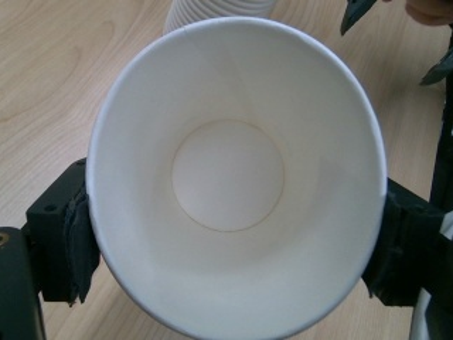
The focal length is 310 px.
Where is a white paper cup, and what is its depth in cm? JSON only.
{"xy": [237, 172], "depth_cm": 12.7}
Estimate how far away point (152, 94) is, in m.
0.09
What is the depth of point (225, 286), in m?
0.09
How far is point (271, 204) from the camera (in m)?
0.13
